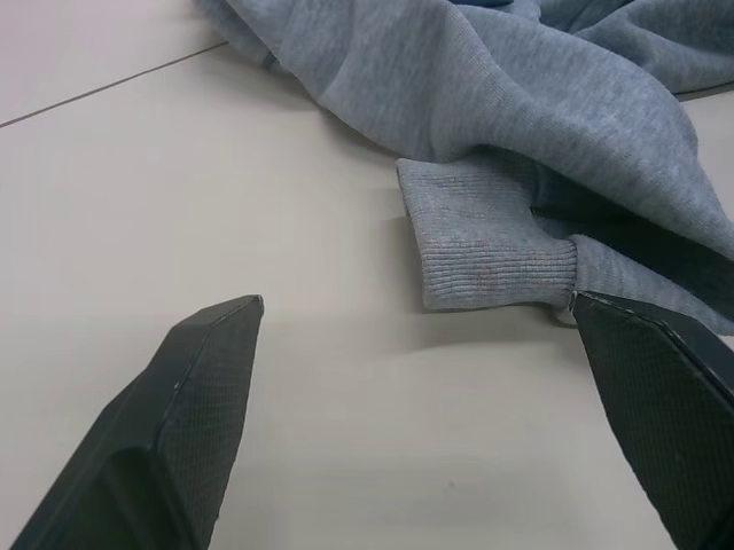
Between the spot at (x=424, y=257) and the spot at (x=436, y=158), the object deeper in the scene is the spot at (x=436, y=158).
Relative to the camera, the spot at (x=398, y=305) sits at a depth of 14.8 cm.
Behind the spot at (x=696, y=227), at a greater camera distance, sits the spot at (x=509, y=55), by 3.7 cm.
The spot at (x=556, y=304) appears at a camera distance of 13.0 cm.
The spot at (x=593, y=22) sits 20.7 cm from the camera.
